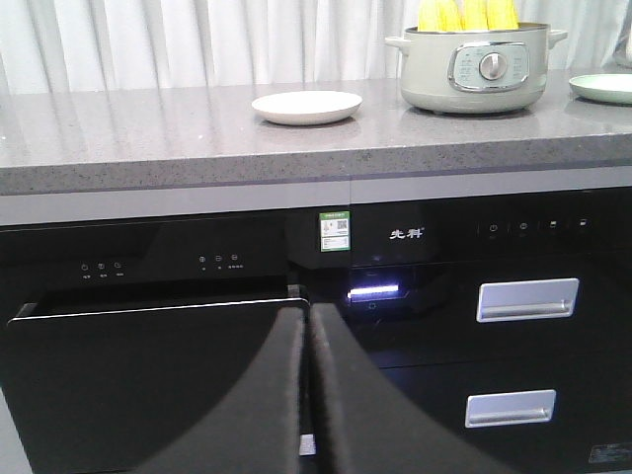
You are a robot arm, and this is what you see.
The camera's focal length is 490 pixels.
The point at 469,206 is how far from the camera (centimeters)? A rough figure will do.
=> 74 centimeters
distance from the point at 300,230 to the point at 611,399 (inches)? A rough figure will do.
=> 27 inches
